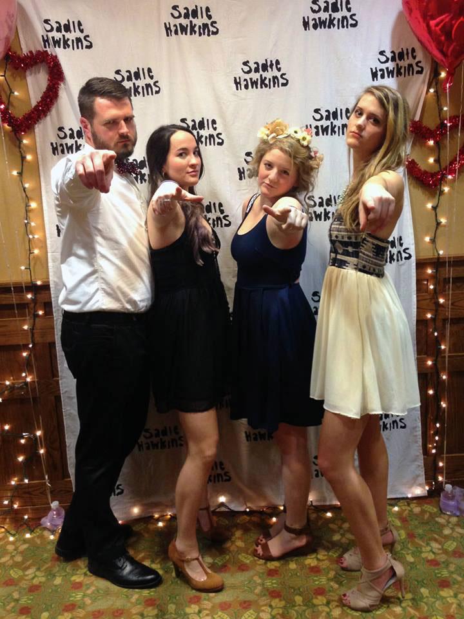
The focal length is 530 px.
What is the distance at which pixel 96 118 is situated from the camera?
1.74m

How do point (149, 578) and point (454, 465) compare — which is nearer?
point (149, 578)

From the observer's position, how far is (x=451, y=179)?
226 cm

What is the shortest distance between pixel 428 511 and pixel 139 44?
2.34 metres

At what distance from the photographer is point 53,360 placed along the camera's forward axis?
233 cm

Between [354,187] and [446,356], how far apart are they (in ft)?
3.58

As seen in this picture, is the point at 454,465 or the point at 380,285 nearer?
the point at 380,285

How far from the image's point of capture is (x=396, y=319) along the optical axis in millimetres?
1703

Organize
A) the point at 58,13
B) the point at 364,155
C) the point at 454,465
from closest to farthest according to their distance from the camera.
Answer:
1. the point at 364,155
2. the point at 58,13
3. the point at 454,465

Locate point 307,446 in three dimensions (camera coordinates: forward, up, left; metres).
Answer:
(2.06, -0.54, -0.29)

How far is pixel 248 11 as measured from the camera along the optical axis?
82.1 inches

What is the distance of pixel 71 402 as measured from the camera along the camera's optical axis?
230 centimetres

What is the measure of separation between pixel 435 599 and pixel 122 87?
208 cm

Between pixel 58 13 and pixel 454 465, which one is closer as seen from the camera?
pixel 58 13

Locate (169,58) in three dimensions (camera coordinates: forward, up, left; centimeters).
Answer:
(211, 101, 25)

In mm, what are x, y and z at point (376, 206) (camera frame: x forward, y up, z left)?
(1448, 283, -399)

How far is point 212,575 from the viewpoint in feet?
6.40

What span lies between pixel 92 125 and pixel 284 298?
0.88 metres

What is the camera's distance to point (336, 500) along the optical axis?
2426mm

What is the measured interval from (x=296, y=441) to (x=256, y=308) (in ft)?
1.81

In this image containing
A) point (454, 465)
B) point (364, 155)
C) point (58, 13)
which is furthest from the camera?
point (454, 465)

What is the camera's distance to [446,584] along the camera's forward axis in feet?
6.28

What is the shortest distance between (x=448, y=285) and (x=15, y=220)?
1.91 m
